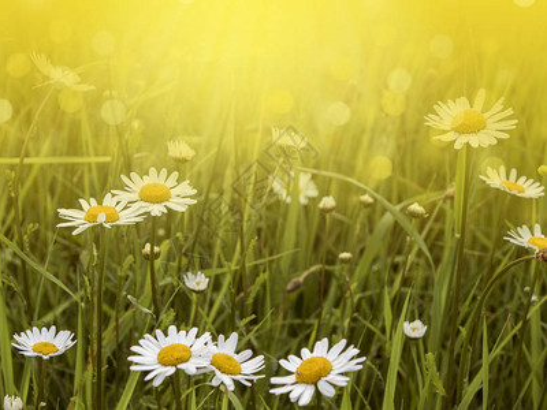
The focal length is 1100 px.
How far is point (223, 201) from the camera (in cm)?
76.3
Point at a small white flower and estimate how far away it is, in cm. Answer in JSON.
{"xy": [99, 215], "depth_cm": 52.3}
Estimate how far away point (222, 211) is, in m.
0.771
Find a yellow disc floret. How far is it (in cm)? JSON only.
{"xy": [312, 369], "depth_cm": 46.6}
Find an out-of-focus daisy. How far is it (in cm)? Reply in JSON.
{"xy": [471, 122], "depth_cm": 57.6}
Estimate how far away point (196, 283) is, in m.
0.592
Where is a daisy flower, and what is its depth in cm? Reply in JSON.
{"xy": [317, 371], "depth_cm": 46.4}
